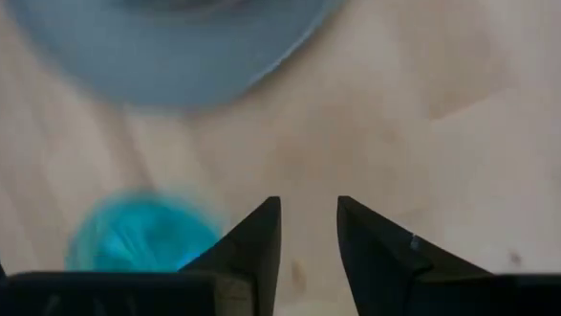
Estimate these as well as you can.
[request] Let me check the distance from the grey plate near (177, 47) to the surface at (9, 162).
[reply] roughly 187 millimetres
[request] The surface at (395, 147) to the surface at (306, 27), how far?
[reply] approx 87 millimetres
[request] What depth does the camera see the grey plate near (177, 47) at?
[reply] I'd estimate 198 millimetres.
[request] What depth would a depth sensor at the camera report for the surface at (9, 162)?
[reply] Looks like 255 millimetres.
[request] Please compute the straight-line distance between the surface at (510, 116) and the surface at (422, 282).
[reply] Somewhere around 154 millimetres.
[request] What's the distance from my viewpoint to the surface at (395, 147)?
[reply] 180 millimetres or so.
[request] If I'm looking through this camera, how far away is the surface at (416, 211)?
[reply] It's roughly 182 millimetres from the lens.
